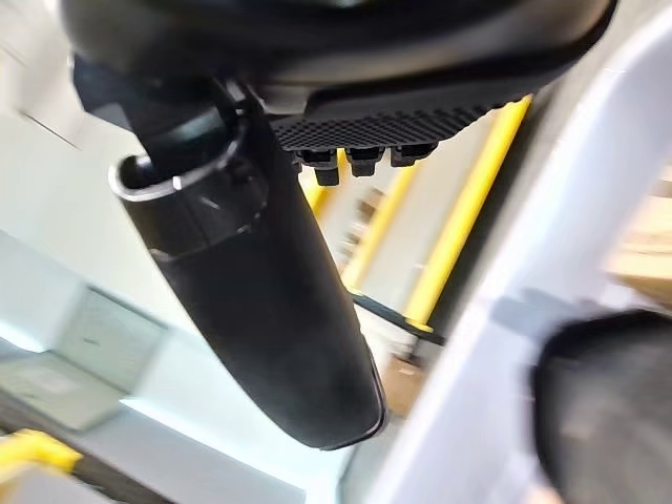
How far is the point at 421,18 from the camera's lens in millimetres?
41

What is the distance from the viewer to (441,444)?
0.225 m

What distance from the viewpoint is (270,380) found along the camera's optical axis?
0.070 metres

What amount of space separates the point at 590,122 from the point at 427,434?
24.3 cm

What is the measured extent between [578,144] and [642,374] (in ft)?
0.490

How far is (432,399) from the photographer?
229 mm

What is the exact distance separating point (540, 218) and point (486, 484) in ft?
0.626

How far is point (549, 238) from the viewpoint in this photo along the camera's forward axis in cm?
21.9

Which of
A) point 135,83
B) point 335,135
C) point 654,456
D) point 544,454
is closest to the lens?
point 135,83

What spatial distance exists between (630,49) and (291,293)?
268 millimetres

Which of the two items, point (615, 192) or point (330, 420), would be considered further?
point (615, 192)

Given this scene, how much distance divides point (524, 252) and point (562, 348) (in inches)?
2.73

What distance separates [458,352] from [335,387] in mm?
181

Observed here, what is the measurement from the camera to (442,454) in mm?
225

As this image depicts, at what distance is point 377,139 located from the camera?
0.240 feet

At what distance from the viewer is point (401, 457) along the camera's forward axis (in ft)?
0.745

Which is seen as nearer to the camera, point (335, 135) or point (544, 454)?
point (335, 135)

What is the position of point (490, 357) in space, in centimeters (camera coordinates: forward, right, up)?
(22.3, 11.1, -6.8)

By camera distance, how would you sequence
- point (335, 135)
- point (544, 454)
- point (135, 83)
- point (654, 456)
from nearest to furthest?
point (135, 83), point (335, 135), point (654, 456), point (544, 454)

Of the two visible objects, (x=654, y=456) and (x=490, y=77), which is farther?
(x=654, y=456)

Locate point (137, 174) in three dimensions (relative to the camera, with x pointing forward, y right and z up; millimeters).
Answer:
(53, -33, 14)

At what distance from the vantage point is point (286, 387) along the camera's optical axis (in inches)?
2.83

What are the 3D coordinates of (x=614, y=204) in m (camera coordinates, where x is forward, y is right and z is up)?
(0.212, 0.189, 0.038)
